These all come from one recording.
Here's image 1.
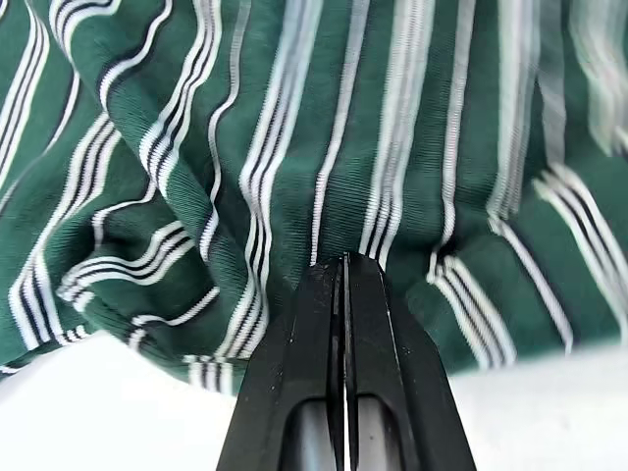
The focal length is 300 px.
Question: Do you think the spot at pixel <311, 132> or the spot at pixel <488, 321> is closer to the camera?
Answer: the spot at pixel <488, 321>

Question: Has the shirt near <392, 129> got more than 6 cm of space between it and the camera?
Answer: yes

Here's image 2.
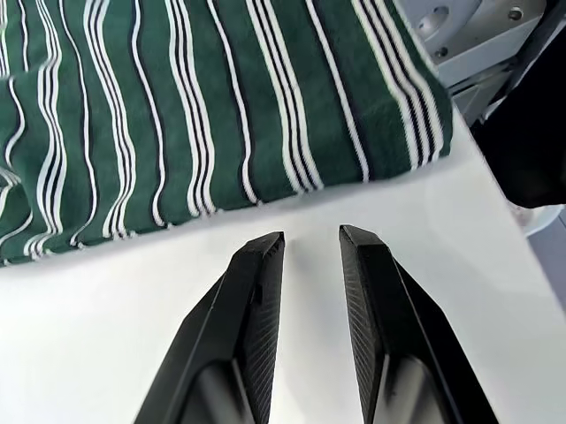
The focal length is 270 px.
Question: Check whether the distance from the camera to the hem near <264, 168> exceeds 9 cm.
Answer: yes

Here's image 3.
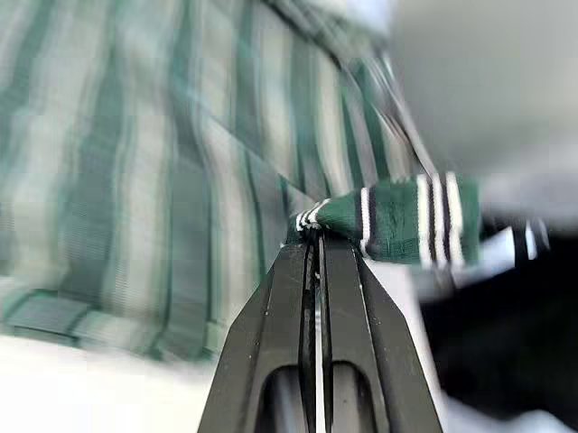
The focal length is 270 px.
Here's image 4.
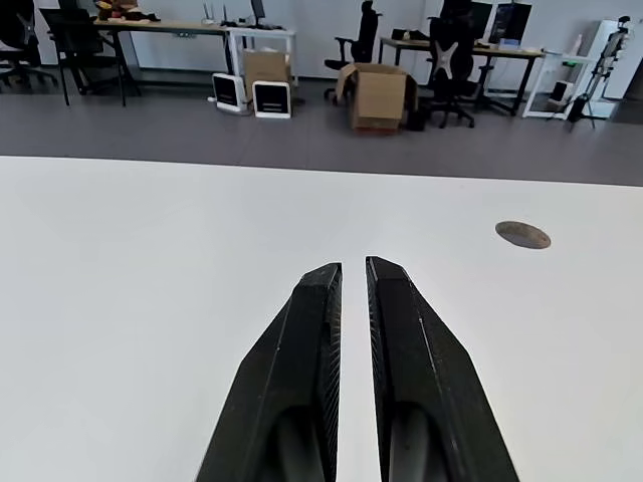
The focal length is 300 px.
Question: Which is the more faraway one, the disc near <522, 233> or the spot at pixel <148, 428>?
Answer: the disc near <522, 233>

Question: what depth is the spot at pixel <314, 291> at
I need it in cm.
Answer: approximately 7.5 cm

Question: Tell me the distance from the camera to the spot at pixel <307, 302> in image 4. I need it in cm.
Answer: approximately 7.1 cm

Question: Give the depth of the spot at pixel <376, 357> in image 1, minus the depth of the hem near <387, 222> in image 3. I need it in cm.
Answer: -2.5 cm

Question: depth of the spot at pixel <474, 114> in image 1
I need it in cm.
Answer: approximately 9.5 cm

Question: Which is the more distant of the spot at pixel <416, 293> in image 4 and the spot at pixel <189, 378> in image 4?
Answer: the spot at pixel <189, 378> in image 4

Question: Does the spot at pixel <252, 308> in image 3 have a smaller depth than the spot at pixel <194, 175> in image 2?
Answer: yes

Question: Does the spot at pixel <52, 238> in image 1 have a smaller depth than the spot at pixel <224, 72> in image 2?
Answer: yes

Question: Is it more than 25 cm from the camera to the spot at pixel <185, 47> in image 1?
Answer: no

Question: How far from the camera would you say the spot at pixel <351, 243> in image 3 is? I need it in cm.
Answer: approximately 8.2 cm

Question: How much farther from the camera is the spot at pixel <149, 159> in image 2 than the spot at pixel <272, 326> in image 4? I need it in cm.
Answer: 7.1 cm

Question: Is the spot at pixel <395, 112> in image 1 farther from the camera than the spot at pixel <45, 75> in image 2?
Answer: no

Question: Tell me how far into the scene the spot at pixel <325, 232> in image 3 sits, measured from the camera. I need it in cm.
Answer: approximately 8.7 cm

